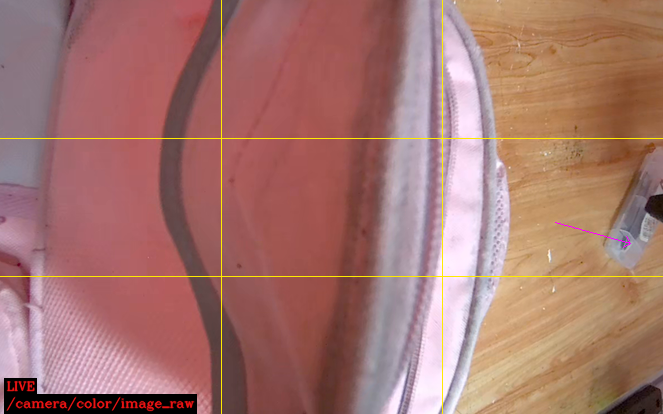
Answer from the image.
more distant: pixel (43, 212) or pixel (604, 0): Pixel (604, 0)
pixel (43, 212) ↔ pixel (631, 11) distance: 56.8 cm
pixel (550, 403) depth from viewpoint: 38.7 cm
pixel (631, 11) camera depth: 42.1 cm
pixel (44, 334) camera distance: 14.0 cm
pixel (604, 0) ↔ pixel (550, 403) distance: 40.4 cm
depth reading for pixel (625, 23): 41.7 cm
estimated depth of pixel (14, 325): 14.1 cm
